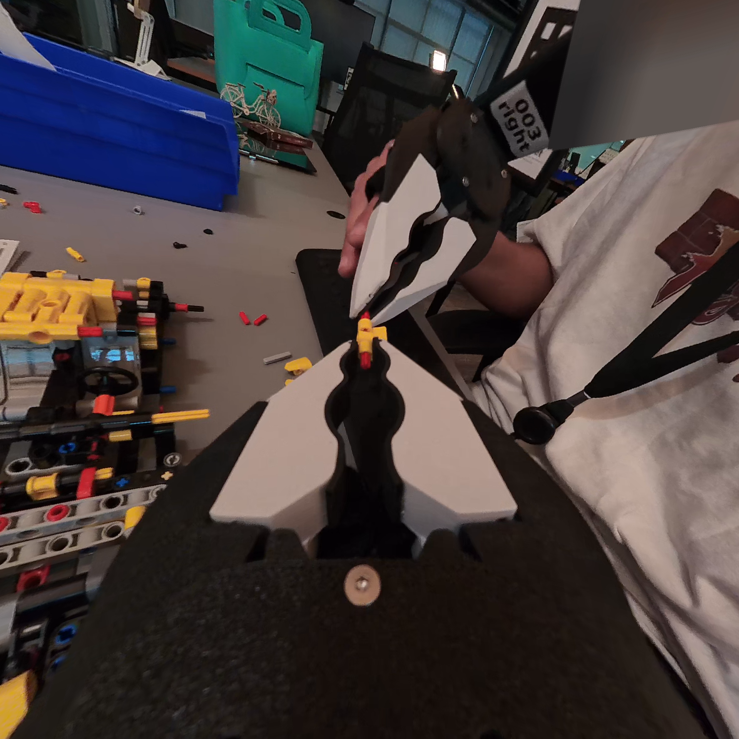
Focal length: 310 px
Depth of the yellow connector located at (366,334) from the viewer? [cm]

I'd estimate 15 centimetres.

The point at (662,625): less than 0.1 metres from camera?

No.

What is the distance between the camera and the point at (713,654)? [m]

The camera is 0.18 metres from the point at (713,654).

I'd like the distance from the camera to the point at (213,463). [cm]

The depth is 7 centimetres.

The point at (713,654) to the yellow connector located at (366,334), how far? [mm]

Around 278 millimetres, point to point.

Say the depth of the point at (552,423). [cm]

25 centimetres or so.

